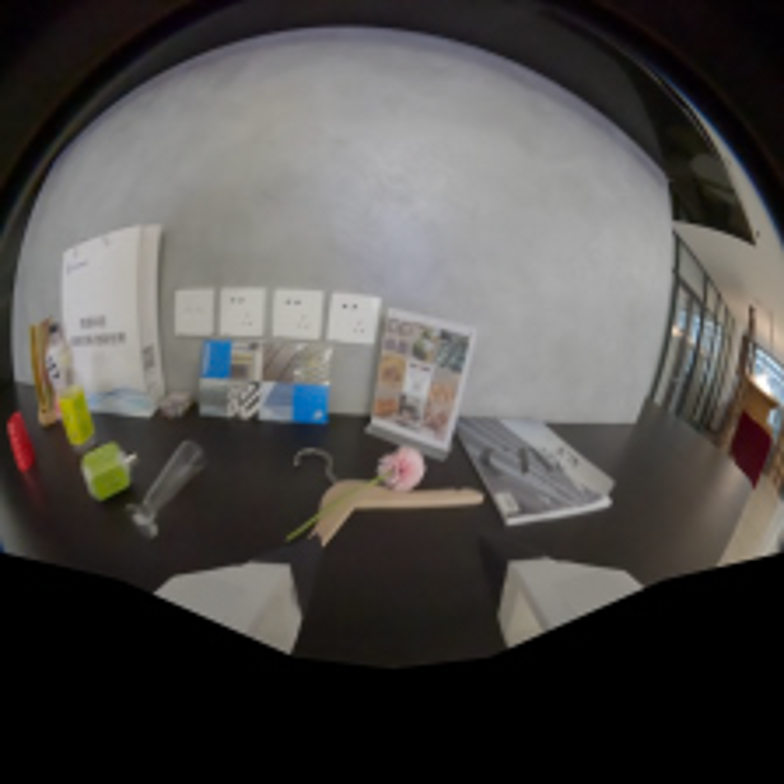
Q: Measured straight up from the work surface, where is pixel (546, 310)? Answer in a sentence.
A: Measured up from the work surface, pixel (546, 310) is at 26.1 cm.
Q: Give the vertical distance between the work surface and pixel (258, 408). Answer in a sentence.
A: Measured up from the work surface, pixel (258, 408) is at 1.9 cm.
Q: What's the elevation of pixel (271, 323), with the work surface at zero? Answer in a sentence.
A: Measured up from the work surface, pixel (271, 323) is at 16.8 cm.
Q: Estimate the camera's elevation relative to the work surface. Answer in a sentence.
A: The lens's height over the work surface is 27.4 cm.
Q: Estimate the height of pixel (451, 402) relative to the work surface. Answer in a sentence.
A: Measured up from the work surface, pixel (451, 402) is at 9.0 cm.
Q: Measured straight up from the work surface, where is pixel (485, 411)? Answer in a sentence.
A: Relative to the work surface, the height of pixel (485, 411) is 2.0 cm.
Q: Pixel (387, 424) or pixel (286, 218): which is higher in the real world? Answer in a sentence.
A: The one that's higher is pixel (286, 218).
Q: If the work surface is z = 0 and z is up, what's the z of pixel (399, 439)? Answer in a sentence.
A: Pixel (399, 439) is 0.0 cm above the work surface.
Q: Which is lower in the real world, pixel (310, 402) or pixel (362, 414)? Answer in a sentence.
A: Of pixel (310, 402) and pixel (362, 414), pixel (362, 414) is lower.
